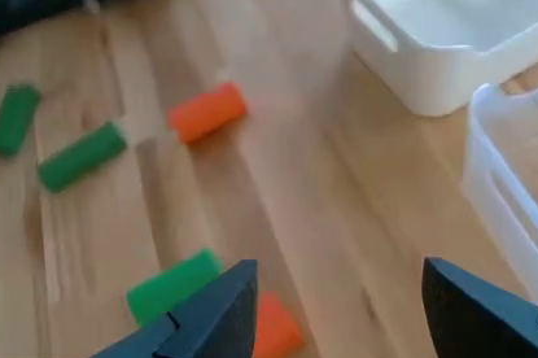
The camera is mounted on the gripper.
(1) Measuring sideways from the white bin near x=454, y=26, which edge of the frame, right or left, could a ruler reach in the shortest distance?
Solution: right
(2) If the camera had to face away from the white bin near x=454, y=26, which way would it rotate, left or right?
Solution: left
